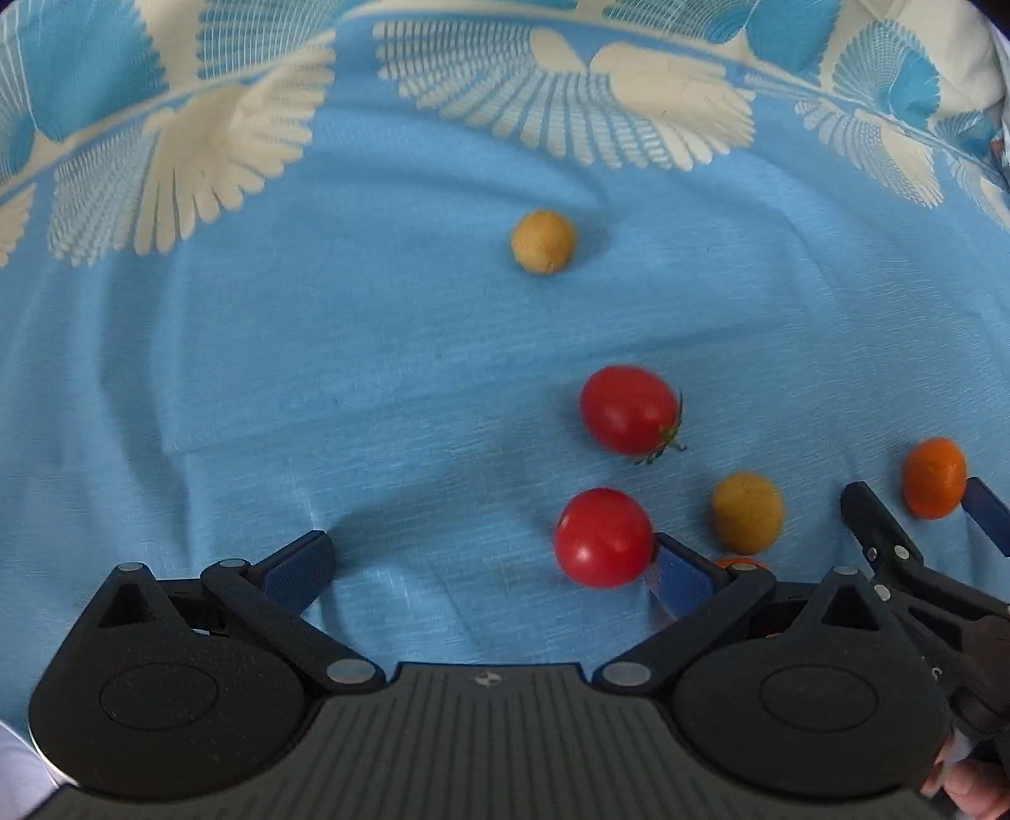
Looking at the blue cloth at 271,320 and the red tomato at 605,545, the one further back is the blue cloth.
The vector from the blue cloth at 271,320 to the red tomato at 605,545 has a length of 5.9 in.
To grasp the red tomato at 605,545, the gripper must open about 1.1 in.
